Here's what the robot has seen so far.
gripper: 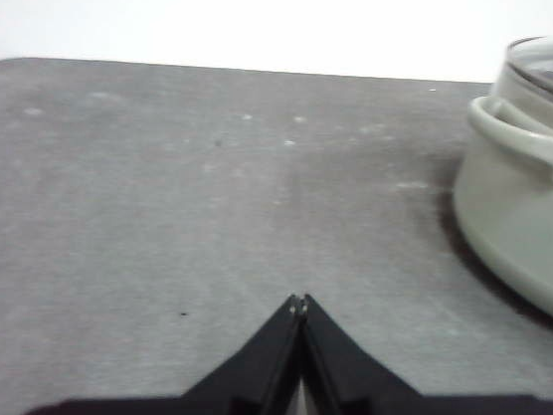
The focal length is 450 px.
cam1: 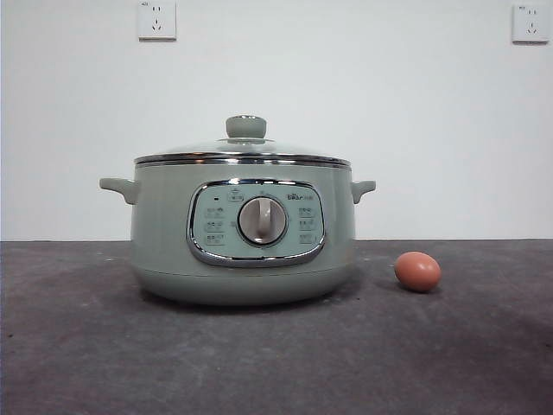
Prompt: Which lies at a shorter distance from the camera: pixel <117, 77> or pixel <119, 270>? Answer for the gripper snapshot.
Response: Pixel <119, 270>

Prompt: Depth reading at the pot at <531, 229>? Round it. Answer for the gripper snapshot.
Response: Around 0.26 meters

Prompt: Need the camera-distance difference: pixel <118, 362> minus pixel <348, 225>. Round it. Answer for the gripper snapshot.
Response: Around -0.12 meters

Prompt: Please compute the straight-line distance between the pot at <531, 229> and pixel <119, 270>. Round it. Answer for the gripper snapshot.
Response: Around 0.26 meters

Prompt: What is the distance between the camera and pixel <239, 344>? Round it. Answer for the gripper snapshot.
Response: Around 0.26 meters

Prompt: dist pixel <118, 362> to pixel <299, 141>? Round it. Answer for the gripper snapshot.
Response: Around 0.32 meters

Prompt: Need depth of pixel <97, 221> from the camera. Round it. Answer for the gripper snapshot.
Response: Around 0.35 meters

